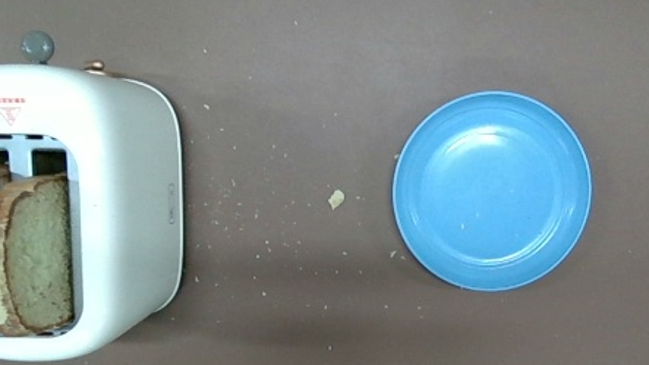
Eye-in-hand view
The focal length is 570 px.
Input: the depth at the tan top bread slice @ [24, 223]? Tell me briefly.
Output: Somewhere near 36.9 cm.
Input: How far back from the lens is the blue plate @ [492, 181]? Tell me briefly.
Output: The blue plate @ [492, 181] sits about 57.8 cm away.
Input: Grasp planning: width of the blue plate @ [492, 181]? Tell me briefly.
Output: About 19.8 cm across.
